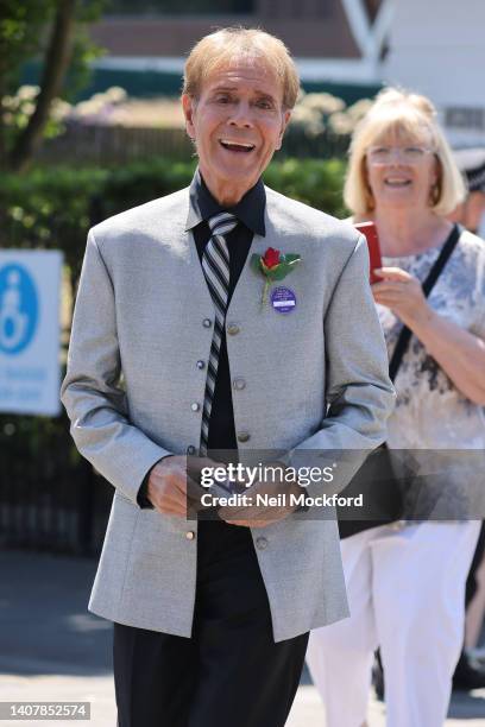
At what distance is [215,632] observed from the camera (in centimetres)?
562

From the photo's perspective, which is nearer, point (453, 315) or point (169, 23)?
point (453, 315)

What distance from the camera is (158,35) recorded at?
73419mm

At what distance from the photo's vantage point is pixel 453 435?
7.78 m

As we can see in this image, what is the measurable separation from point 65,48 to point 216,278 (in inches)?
505

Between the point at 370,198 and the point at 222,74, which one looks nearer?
the point at 222,74

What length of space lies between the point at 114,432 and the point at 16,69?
13.8 meters

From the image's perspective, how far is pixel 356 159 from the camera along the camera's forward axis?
328 inches

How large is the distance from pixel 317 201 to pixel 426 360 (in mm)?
7895

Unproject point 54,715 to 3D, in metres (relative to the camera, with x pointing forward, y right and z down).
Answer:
(9.24, -0.66, 1.24)

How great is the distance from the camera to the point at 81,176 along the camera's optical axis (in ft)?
51.5

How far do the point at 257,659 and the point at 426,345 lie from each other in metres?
2.24

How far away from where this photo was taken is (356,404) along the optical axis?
5741 mm

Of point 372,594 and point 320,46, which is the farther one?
point 320,46

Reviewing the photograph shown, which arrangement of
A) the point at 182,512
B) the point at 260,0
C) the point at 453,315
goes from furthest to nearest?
1. the point at 260,0
2. the point at 453,315
3. the point at 182,512

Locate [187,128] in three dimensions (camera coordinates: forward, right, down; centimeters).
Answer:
(592, -12, -53)

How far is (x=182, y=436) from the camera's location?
18.4 ft

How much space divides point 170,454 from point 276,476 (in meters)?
0.24

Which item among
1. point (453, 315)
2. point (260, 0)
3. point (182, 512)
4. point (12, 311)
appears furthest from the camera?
point (260, 0)

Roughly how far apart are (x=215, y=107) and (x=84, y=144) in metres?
35.0

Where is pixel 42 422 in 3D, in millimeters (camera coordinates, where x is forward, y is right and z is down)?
(15152, -1157, 340)

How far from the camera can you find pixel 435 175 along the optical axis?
8.20m

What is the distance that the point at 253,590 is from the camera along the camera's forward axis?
5.61 metres
